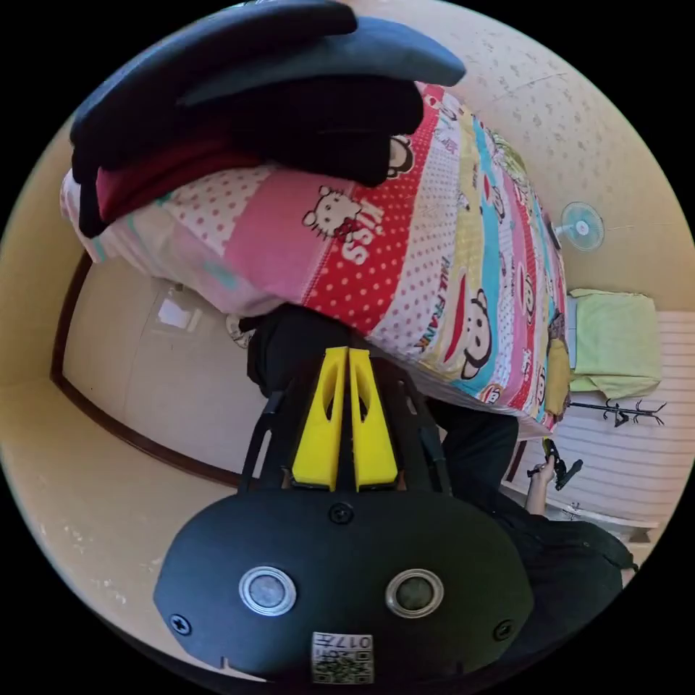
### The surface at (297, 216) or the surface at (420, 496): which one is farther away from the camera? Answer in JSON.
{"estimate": "surface at (297, 216)"}

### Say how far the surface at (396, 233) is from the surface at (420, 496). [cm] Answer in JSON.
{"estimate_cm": 31.4}

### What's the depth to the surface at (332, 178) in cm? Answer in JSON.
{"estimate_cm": 23.0}

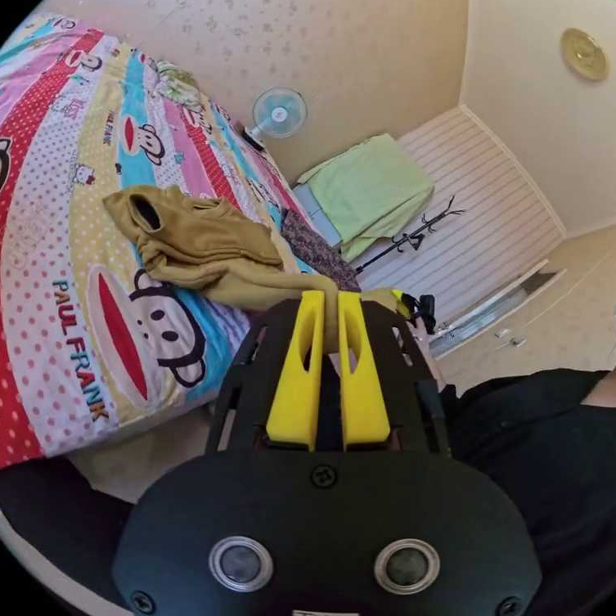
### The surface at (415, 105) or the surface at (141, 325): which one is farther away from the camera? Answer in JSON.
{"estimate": "surface at (415, 105)"}

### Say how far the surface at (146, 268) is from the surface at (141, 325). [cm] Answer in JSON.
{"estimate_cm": 10.4}

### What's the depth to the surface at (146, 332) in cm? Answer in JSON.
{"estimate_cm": 27.3}

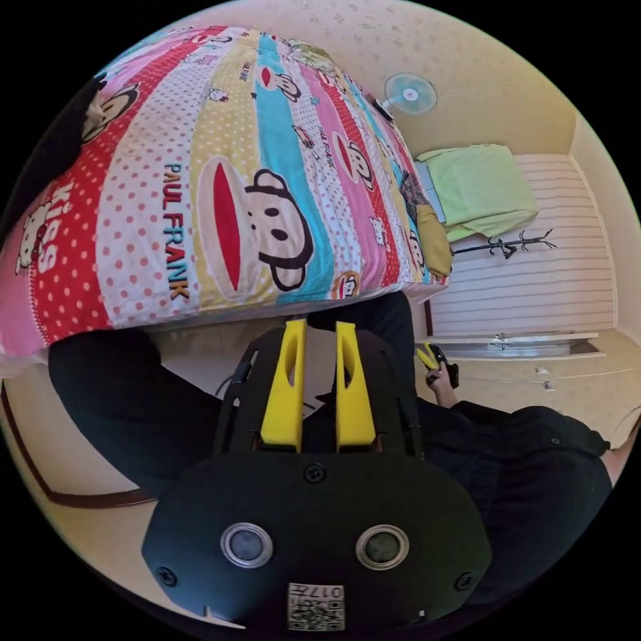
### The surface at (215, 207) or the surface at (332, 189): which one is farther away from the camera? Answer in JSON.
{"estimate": "surface at (332, 189)"}

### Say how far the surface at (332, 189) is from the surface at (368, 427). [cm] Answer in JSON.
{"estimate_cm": 42.6}

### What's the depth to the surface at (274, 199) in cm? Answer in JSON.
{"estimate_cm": 23.1}

